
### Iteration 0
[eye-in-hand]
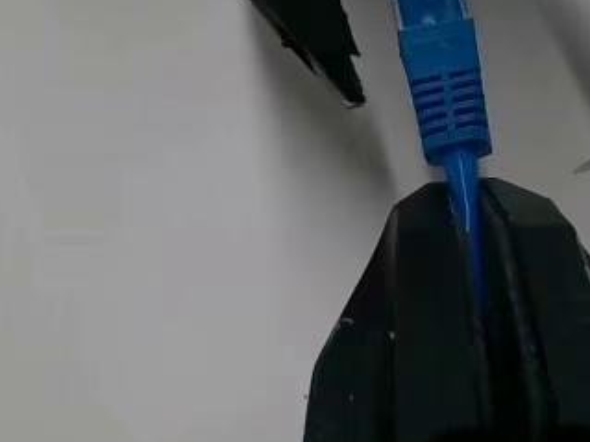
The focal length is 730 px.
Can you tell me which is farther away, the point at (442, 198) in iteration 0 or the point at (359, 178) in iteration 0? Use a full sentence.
Depth comparison of the point at (442, 198) in iteration 0 and the point at (359, 178) in iteration 0: the farther is the point at (359, 178) in iteration 0.
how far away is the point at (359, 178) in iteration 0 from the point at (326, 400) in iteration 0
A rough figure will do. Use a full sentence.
The actual distance between the point at (326, 400) in iteration 0 and the point at (359, 178) in iteration 0 is close to 86 millimetres.

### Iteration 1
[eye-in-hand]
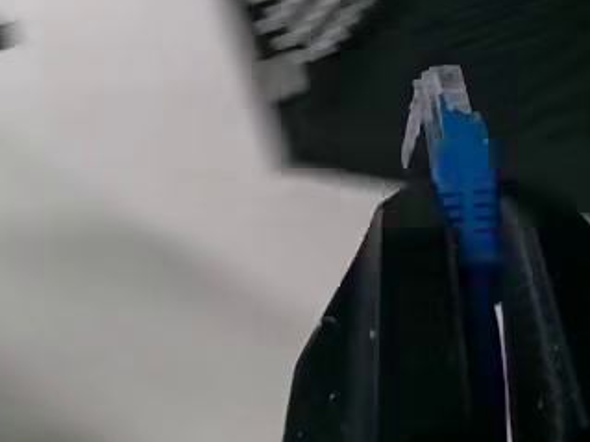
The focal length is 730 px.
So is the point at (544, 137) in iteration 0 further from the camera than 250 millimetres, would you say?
No
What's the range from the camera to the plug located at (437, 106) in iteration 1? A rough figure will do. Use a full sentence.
The depth of the plug located at (437, 106) in iteration 1 is 97 millimetres.
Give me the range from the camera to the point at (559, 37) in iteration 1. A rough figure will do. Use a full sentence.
Seen from the camera, the point at (559, 37) in iteration 1 lies at a depth of 185 millimetres.
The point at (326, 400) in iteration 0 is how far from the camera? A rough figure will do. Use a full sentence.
The picture puts the point at (326, 400) in iteration 0 at a depth of 66 millimetres.
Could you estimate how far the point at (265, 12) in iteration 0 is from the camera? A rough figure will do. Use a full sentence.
The distance from the camera to the point at (265, 12) in iteration 0 is 119 millimetres.
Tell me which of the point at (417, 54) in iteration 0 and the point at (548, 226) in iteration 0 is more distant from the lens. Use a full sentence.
Of the point at (417, 54) in iteration 0 and the point at (548, 226) in iteration 0, the one farther from the camera is the point at (417, 54) in iteration 0.
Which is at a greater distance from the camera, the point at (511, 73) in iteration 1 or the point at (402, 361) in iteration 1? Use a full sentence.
Measured from the camera, the farther of the point at (511, 73) in iteration 1 and the point at (402, 361) in iteration 1 is the point at (511, 73) in iteration 1.
